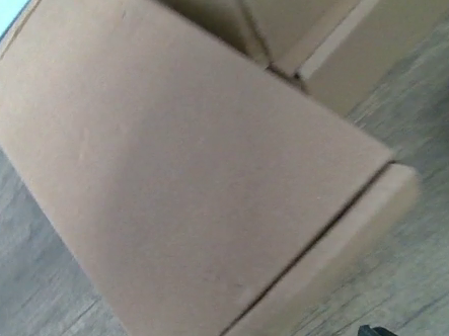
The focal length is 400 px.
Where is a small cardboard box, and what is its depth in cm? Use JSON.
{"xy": [213, 198], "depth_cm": 12.0}
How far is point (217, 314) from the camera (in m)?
0.111
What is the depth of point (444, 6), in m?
0.191
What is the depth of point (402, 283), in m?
0.179
